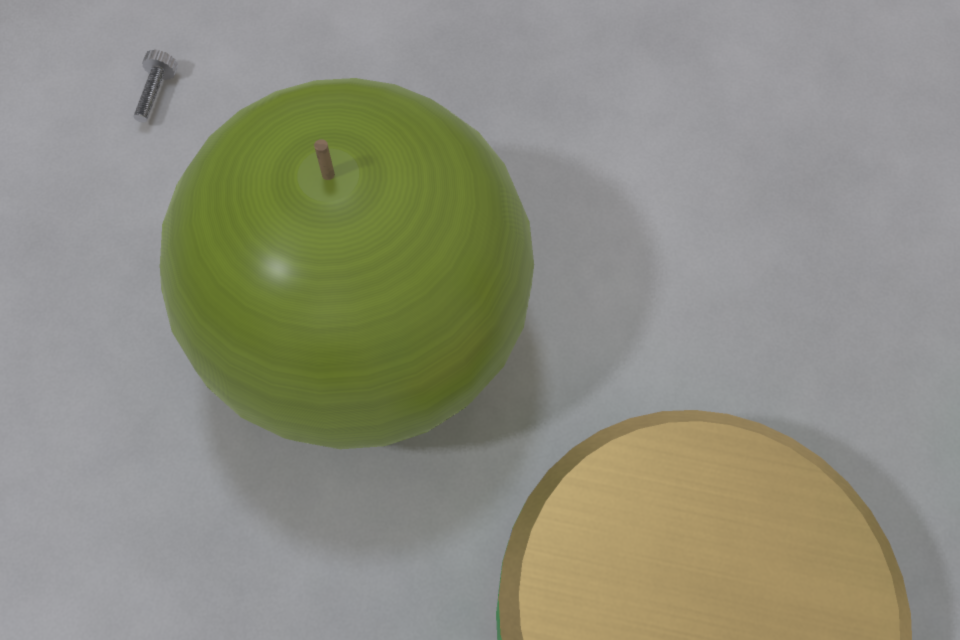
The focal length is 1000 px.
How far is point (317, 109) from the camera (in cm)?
20.4
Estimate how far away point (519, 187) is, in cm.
28.4
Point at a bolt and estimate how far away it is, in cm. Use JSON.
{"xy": [157, 72], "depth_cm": 29.2}
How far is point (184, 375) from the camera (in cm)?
26.1
